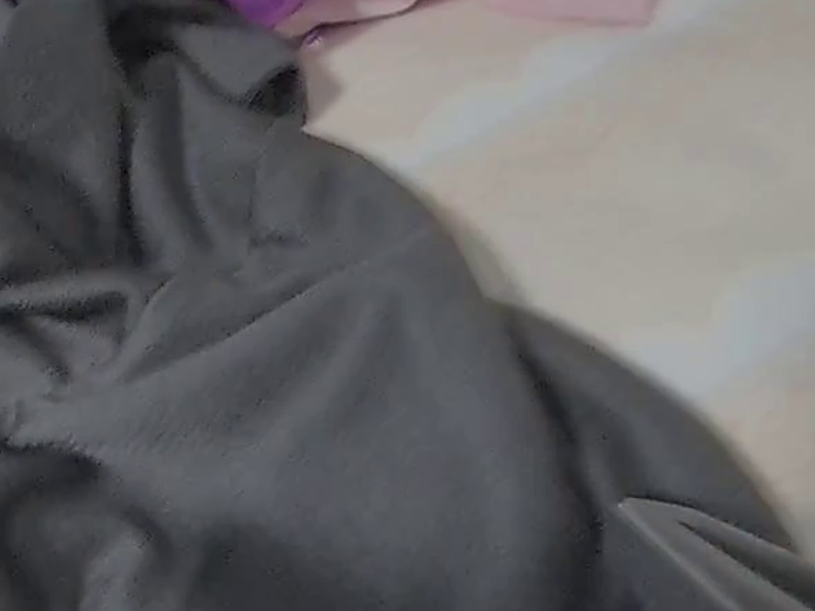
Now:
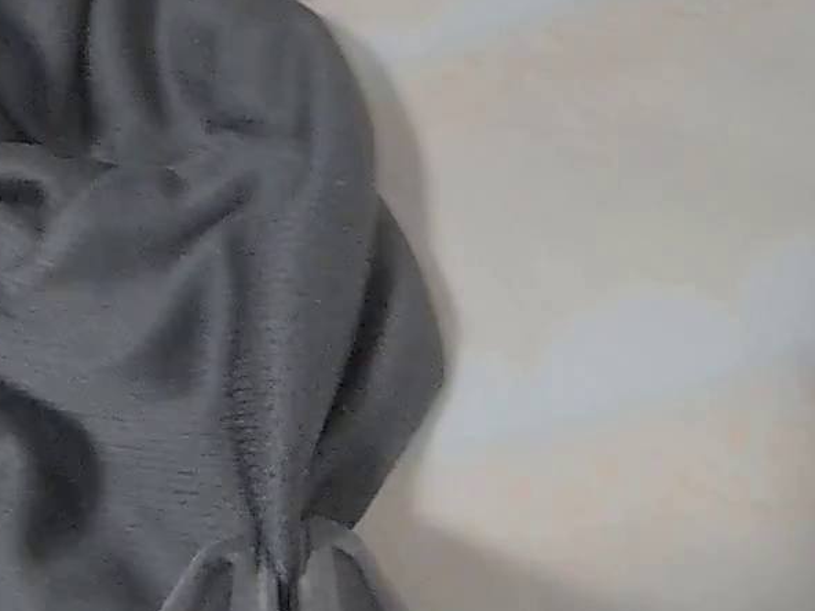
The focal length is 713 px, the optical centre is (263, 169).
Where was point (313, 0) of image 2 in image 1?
[315, 127]
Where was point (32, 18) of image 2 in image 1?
[78, 166]
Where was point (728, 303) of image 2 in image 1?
[702, 328]
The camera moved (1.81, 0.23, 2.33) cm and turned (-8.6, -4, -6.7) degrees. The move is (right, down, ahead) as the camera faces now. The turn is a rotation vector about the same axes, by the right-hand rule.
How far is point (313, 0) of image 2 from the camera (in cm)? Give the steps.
Match in image 1: (315, 127)
Lens distortion: small
Without the rotation = (315, 127) rotated by (8.6, 4, 6.7) degrees = (378, 27)
Disparity in x = 378 - 313 = 65 px
Pixels from centre = 378 - 263 = 115 px
Depth = (focal length × move right - pixels from centre × move ahead) / disparity = (713 × 1.81 - 115 × 2.33) / 65 = (1290.53 - 267.95) / 65 = 1022.58 / 65 = 15.7 cm
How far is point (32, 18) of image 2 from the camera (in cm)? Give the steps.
Match in image 1: (78, 166)
Lens distortion: too large to triangulate
Depth by eye ≈ 14.0 cm
